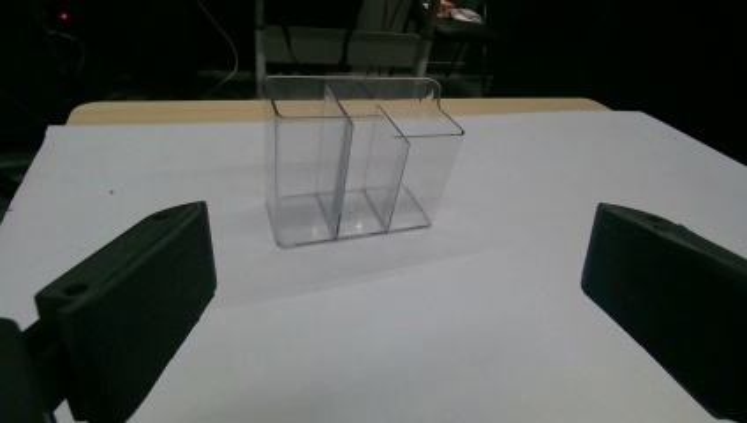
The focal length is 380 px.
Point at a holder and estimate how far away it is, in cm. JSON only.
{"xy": [363, 138], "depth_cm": 24.2}
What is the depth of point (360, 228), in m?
0.29
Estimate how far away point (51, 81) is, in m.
1.10
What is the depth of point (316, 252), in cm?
27.2
